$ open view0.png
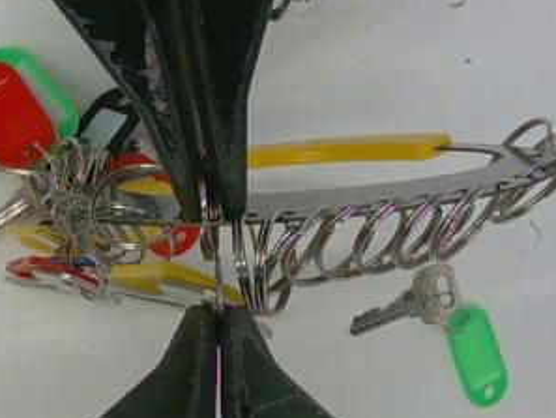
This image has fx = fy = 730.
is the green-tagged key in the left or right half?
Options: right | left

right

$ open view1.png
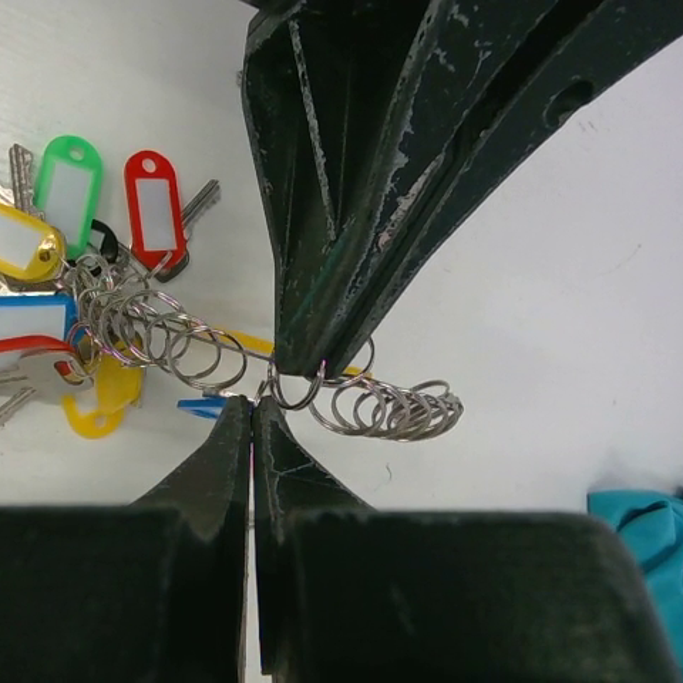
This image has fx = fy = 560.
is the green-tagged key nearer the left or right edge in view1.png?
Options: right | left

left

